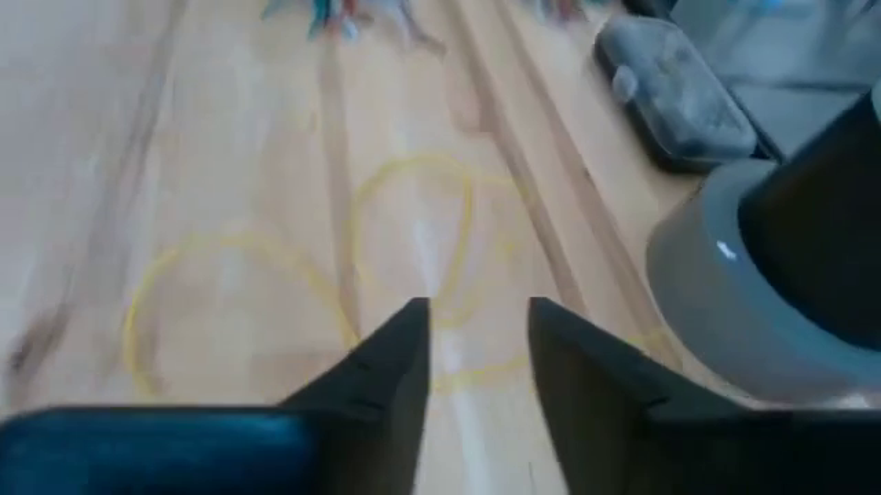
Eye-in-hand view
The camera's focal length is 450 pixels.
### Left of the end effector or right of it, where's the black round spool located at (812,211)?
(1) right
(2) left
1

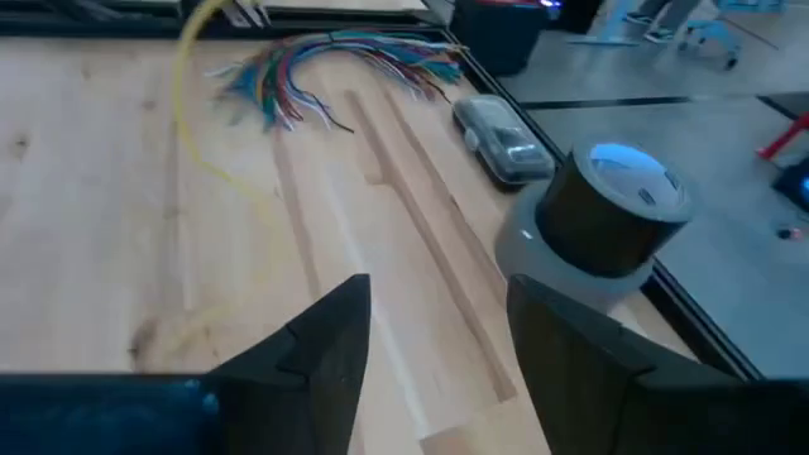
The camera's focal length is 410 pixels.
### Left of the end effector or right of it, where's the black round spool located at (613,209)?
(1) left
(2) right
2

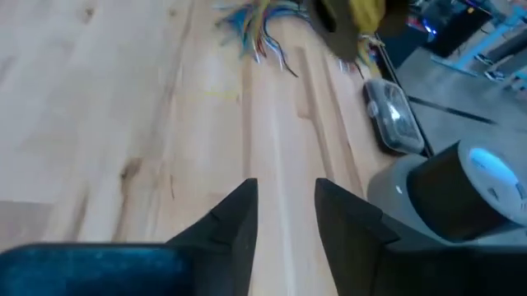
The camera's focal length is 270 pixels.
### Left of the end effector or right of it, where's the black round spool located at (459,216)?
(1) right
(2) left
1

